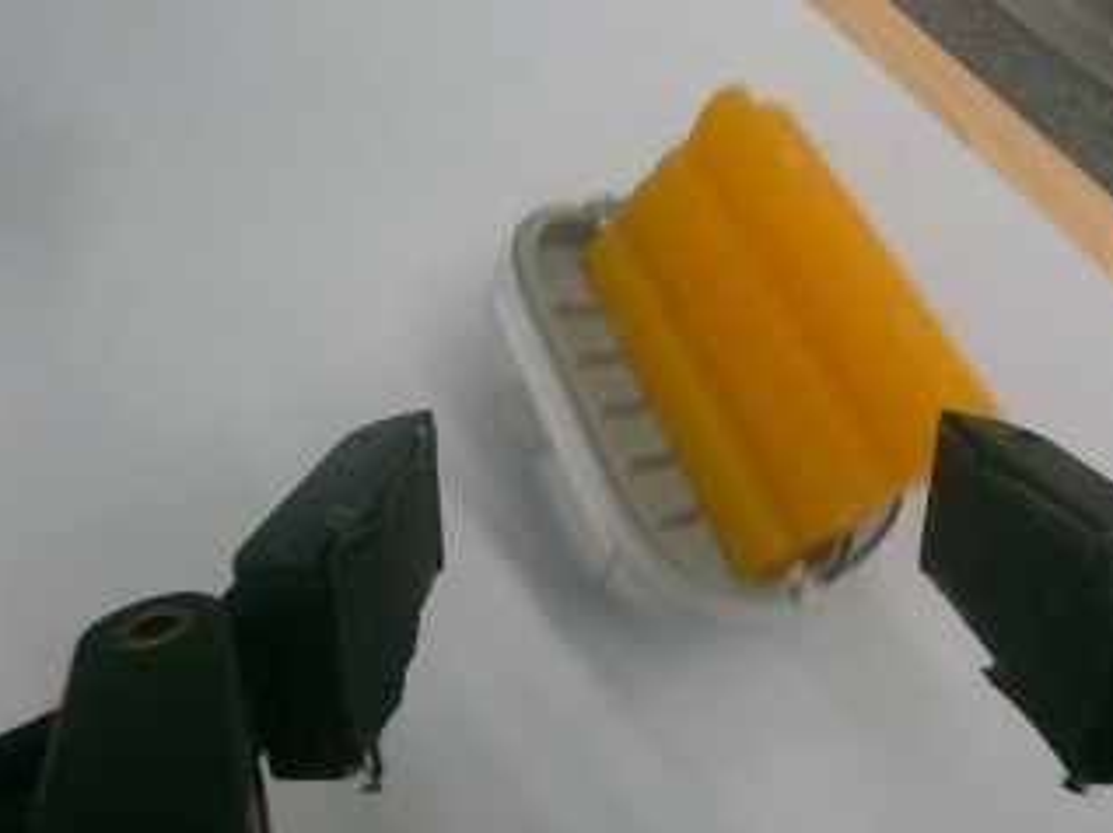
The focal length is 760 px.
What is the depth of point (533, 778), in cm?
19.9
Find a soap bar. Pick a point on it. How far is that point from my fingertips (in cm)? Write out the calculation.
Where the fingertips would meet: pixel (677, 478), depth ~ 11.2 cm
Soap bar: pixel (803, 372), depth ~ 18.0 cm
Ahead = object depth - fingertip depth = 18.0 - 11.2 = 6.8 cm
Right of the fingertips ~ 3.5 cm
Down from the fingertips ~ -2.0 cm
Straight-line distance = sqrt(ahead**2 + right**2 + down**2) = sqrt(6.8**2 + 3.5**2 + (-2.0)**2) = 7.9 cm
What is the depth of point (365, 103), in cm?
29.1
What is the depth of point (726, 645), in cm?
21.8
